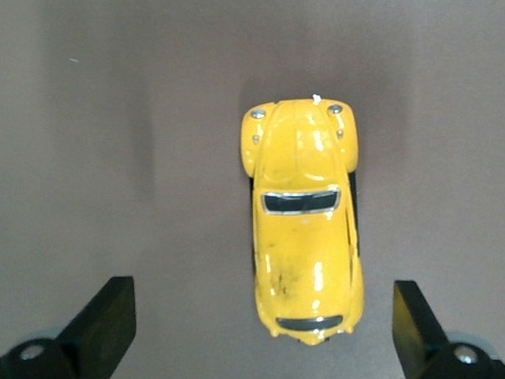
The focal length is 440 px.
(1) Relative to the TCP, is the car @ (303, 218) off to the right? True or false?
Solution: true
